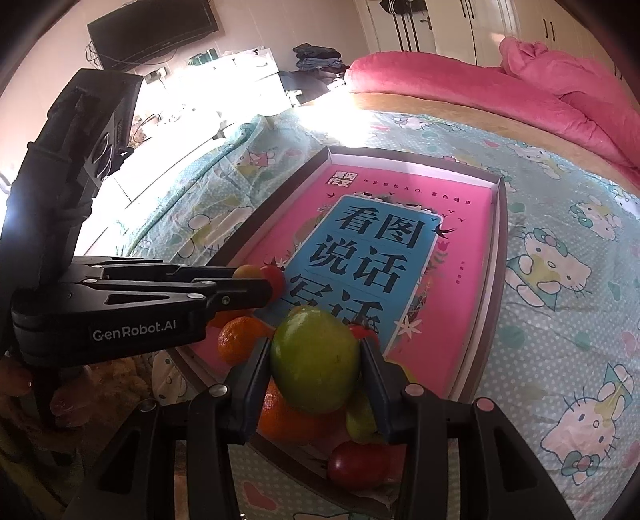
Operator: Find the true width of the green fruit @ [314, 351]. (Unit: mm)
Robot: 40
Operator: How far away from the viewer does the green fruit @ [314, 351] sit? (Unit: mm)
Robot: 98
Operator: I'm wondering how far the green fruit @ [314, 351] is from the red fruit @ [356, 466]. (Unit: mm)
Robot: 69
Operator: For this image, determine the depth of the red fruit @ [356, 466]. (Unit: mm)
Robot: 97
